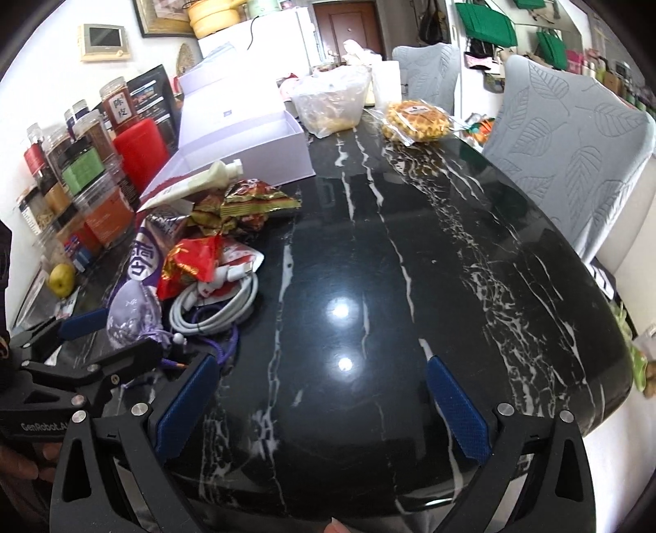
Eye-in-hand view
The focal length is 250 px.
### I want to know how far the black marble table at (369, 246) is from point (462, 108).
214.1 centimeters.

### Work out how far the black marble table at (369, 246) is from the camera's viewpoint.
19.1 centimeters.

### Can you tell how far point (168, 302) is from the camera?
19.2 centimeters.

